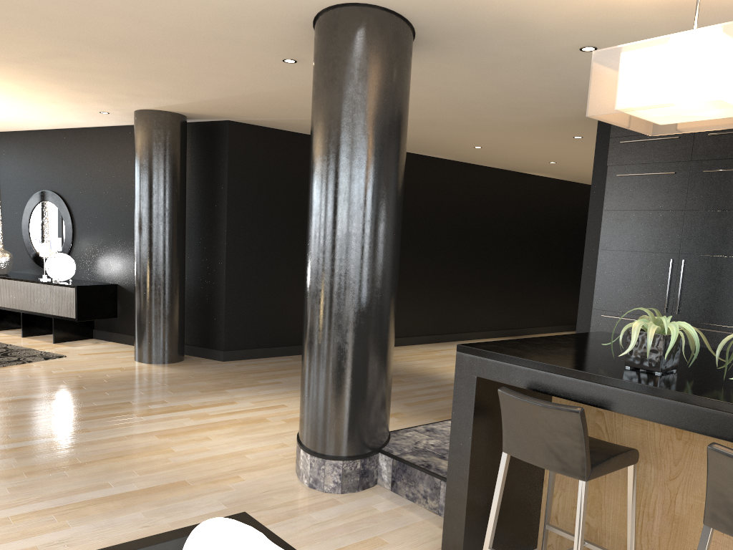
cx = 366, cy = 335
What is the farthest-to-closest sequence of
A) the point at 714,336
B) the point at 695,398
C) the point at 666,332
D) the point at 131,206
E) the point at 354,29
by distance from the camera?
the point at 131,206 > the point at 714,336 > the point at 354,29 > the point at 666,332 > the point at 695,398

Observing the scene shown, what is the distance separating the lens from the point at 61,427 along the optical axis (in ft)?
15.4

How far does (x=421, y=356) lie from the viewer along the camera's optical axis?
8.48 m

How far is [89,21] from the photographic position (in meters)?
3.90

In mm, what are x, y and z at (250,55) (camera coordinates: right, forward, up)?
(-818, 4445, 1969)

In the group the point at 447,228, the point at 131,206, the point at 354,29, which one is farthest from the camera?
the point at 447,228

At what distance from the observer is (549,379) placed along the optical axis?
7.94ft

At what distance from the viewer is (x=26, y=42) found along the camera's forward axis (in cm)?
443

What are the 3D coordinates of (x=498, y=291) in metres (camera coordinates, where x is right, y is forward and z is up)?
(2.19, 10.46, 0.72)

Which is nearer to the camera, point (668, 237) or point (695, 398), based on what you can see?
point (695, 398)

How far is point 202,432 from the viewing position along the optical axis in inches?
187

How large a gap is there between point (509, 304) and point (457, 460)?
323 inches

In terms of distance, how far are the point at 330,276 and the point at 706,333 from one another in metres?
3.17

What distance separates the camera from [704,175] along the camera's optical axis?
488 cm

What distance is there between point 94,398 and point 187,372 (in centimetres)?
130

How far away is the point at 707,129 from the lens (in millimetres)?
2719

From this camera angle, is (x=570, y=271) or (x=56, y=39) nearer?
(x=56, y=39)

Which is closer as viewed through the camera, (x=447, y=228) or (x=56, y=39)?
(x=56, y=39)

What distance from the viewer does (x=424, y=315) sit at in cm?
943

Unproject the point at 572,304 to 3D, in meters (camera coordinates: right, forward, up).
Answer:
(3.87, 11.89, 0.58)

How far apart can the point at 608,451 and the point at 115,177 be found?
7285 mm

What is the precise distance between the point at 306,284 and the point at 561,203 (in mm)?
8563

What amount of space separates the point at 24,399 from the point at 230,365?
7.52 feet
